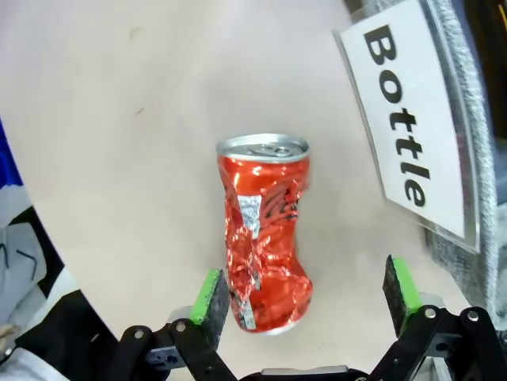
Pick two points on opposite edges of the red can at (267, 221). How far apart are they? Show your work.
Actual span ≈ 12.9 cm
Edge pixels: (261, 133), (275, 334)
Apparent span = √((275 - 261)² + (334 - 133)²) = 201 px
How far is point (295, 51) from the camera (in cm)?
15.8
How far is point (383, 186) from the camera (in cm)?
17.9
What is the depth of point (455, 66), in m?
0.079
